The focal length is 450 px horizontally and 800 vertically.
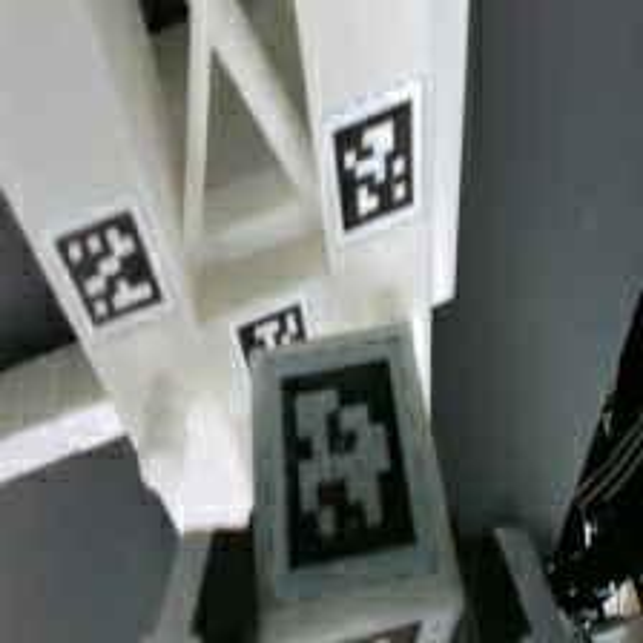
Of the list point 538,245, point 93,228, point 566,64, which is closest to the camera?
point 93,228

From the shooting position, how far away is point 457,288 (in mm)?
305

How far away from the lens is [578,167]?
0.897 ft

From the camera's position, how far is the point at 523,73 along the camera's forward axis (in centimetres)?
23.7

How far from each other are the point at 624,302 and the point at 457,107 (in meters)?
0.23

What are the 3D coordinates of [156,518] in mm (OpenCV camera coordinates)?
(-138, 92, 370)

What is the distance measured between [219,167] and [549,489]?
0.45 meters

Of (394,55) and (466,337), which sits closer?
(394,55)

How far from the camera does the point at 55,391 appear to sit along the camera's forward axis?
252 mm

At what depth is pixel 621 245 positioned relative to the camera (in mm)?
313

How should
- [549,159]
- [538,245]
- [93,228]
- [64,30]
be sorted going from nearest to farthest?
[64,30] < [93,228] < [549,159] < [538,245]

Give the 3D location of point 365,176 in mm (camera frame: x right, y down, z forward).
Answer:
(10, -20, 118)

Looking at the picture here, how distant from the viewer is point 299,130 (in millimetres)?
121

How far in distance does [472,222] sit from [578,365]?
0.16 m

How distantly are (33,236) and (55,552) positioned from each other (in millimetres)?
319

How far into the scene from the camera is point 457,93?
194 mm

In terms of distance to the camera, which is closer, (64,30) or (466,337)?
(64,30)

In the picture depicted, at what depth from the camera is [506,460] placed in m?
0.43

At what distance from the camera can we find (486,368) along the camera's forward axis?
354 mm

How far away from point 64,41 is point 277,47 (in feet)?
0.21

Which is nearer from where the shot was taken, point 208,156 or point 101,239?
point 101,239

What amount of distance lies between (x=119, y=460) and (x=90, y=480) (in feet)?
0.08

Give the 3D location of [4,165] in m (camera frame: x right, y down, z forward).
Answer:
(-0.071, -0.019, 0.100)
